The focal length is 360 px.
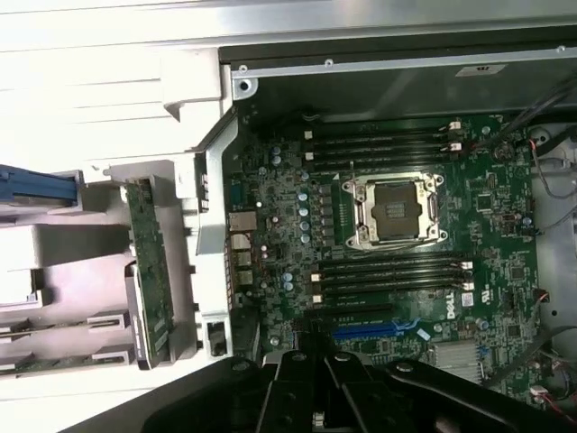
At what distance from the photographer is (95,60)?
371 millimetres

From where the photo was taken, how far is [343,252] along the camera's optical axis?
0.356 m

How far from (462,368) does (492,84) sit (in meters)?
0.265

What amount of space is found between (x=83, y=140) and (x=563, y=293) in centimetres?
52.6

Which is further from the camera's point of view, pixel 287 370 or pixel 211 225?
pixel 211 225

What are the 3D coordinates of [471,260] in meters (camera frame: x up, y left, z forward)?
(-0.039, -0.180, 0.346)

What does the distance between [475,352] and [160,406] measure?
14.09 inches

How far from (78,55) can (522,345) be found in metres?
0.551

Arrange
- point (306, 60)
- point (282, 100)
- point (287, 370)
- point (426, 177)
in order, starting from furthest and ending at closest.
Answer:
point (426, 177) → point (282, 100) → point (306, 60) → point (287, 370)

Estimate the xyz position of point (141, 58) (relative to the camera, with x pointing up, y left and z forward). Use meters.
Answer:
(0.171, 0.153, 0.371)

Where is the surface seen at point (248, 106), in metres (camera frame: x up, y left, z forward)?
(0.088, 0.030, 0.274)

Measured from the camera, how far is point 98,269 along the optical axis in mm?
361

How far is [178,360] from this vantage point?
0.369 metres

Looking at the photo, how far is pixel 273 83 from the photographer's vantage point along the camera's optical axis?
0.215 meters

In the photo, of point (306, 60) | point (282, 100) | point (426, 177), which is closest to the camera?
point (306, 60)

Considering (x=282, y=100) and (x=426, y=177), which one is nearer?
(x=282, y=100)

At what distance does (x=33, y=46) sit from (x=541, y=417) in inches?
19.36

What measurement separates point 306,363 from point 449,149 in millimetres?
306

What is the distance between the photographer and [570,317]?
14.28 inches

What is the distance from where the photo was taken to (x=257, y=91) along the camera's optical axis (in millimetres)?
210

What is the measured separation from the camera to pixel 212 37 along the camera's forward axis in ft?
1.213

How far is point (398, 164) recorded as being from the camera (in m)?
0.356
